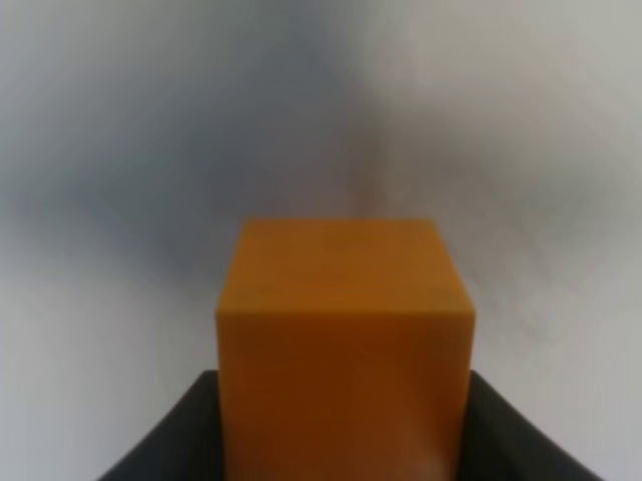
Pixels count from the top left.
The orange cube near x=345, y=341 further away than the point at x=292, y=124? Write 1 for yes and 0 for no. 0
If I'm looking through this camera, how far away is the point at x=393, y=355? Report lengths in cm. 9.7 cm.
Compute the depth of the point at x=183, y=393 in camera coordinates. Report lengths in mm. 177 mm.
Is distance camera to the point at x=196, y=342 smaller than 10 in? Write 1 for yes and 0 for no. 1
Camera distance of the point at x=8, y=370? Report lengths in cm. 17.3 cm.
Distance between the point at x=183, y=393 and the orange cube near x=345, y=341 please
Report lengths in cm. 9.7 cm.
